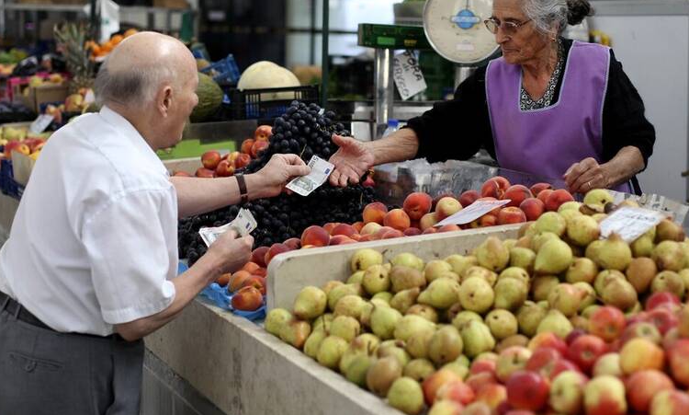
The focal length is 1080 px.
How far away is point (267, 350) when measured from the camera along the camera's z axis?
2487 mm

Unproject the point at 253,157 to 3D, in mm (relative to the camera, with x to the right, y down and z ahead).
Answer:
(-335, -182, 3973)

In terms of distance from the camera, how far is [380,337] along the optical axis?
2.37 metres

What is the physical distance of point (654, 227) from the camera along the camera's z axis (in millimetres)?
2507

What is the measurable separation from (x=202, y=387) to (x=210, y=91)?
2444mm

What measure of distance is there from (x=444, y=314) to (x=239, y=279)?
0.68 metres

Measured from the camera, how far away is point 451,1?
4539mm

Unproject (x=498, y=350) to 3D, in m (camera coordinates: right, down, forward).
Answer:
(0.32, 0.29, 2.23)

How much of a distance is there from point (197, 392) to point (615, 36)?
367 centimetres

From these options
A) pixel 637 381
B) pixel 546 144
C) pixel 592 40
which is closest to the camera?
pixel 637 381

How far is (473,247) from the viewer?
2830 mm

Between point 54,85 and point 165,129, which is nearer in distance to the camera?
point 165,129

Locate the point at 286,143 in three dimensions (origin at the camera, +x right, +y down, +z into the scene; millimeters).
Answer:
(-188, -207, 3492)

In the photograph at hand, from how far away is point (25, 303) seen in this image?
259 cm

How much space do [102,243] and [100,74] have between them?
1.48ft

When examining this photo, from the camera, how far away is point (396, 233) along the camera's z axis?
301 cm

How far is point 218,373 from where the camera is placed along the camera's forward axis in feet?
9.17

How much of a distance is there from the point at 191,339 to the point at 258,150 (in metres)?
1.17

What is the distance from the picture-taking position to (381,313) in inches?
93.3

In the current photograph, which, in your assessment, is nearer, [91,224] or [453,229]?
[91,224]

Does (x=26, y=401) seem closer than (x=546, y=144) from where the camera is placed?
Yes

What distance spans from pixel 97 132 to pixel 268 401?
74 cm

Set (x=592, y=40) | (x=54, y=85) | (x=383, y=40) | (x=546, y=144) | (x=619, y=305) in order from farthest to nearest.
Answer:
(x=54, y=85) → (x=592, y=40) → (x=383, y=40) → (x=546, y=144) → (x=619, y=305)
